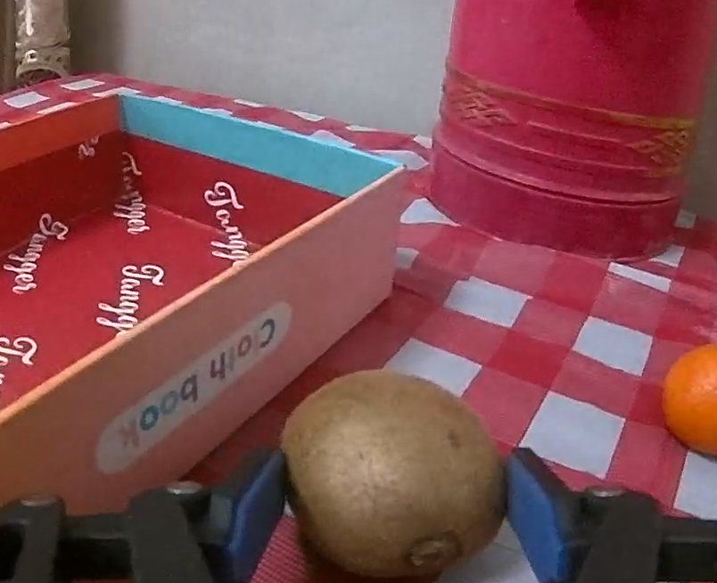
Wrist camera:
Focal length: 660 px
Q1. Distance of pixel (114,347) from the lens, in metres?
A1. 0.141 metres

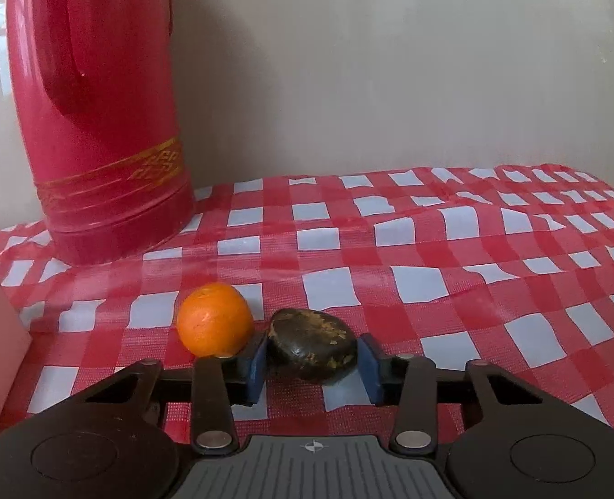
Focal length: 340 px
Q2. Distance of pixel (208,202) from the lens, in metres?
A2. 0.327 metres

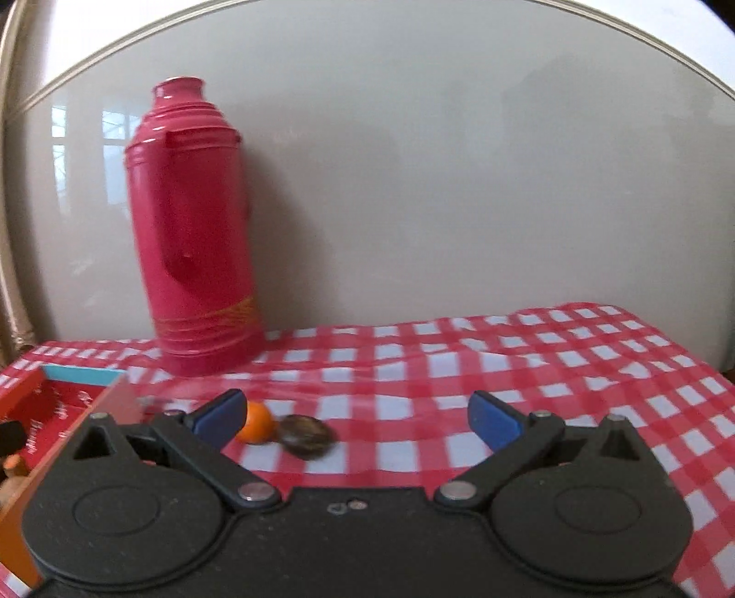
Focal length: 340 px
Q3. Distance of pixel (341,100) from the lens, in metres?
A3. 0.418 metres

